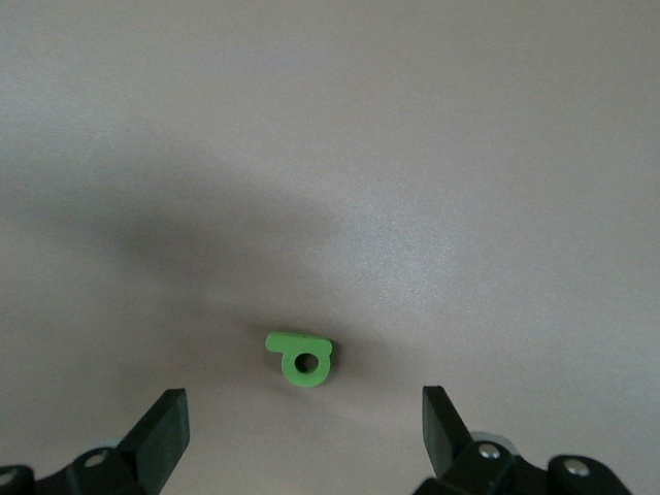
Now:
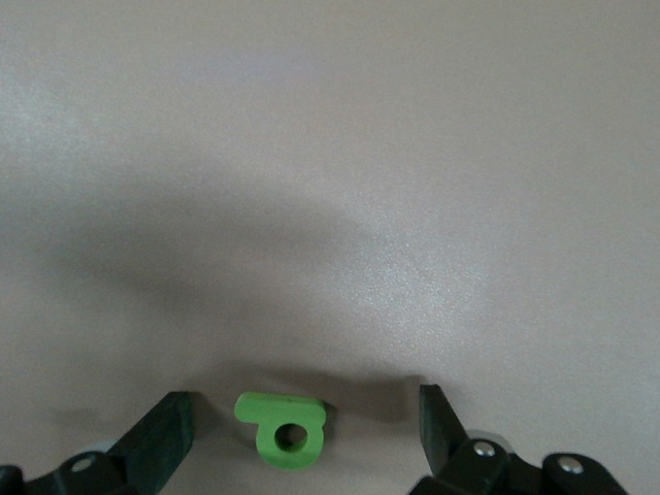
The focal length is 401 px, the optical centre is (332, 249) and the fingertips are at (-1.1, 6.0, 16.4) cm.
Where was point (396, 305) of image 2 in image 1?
[385, 268]
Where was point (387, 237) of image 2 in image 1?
[378, 217]
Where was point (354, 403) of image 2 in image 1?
[353, 340]
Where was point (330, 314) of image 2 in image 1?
[334, 274]
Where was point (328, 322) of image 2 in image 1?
[332, 280]
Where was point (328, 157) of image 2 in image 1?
[323, 151]
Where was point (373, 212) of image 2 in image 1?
[367, 198]
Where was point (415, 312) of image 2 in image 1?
[399, 274]
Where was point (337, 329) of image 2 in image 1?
[340, 285]
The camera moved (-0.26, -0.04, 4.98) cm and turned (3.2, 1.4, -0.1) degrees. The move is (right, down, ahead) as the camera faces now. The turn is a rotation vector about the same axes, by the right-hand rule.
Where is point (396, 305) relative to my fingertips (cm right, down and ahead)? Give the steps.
Match in image 1: (385, 268)
Lens distortion: small
With the camera's turn undone = (385, 268) rotated by (-3.2, -1.4, 0.1) degrees = (375, 291)
Parallax in x = 375 − 396 = -21 px
Pixels from centre = 375 − 332 = 43 px
Depth = (focal length × move right − pixels from centre × move ahead) ÷ parallax = (401 × (-0.26) − 43 × 4.98) ÷ (-21) = (-104.26 − 214.14) ÷ (-21) = -318.4 ÷ (-21) = 15.2 cm
Right of the camera = (x − centre x) × depth ÷ focal length = (396 − 332) × 15.2 ÷ 401 = 2.4 cm
Down from the camera = (y − centre y) × depth ÷ focal length = (305 − 249) × 15.2 ÷ 401 = 2.1 cm
From the fingertips = (right, down, depth) − fingertips = (2.4, 2.1, 15.2) − (-1.1, 6.0, 16.4) = (3.5, -3.9, -1.2) cm
Between the fingers? no
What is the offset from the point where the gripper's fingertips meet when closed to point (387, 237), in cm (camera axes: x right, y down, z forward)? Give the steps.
Match in image 1: (378, 217)
Lens distortion: small
With the camera's turn undone = (378, 217) rotated by (-3.2, -1.4, 0.1) degrees = (368, 240)
Parallax in x = 368 − 387 = -19 px
Pixels from centre = 368 − 332 = 36 px
Depth = (focal length × move right − pixels from centre × move ahead) ÷ parallax = (401 × (-0.26) − 36 × 4.98) ÷ (-19) = (-104.26 − 179.28) ÷ (-19) = -283.54 ÷ (-19) = 14.9 cm
Right of the camera = (x − centre x) × depth ÷ focal length = (387 − 332) × 14.9 ÷ 401 = 2.0 cm
Down from the camera = (y − centre y) × depth ÷ focal length = (237 − 249) × 14.9 ÷ 401 = -0.4 cm
From the fingertips = (right, down, depth) − fingertips = (2.0, -0.4, 14.9) − (-1.1, 6.0, 16.4) = (3.1, -6.4, -1.5) cm
Between the fingers? no
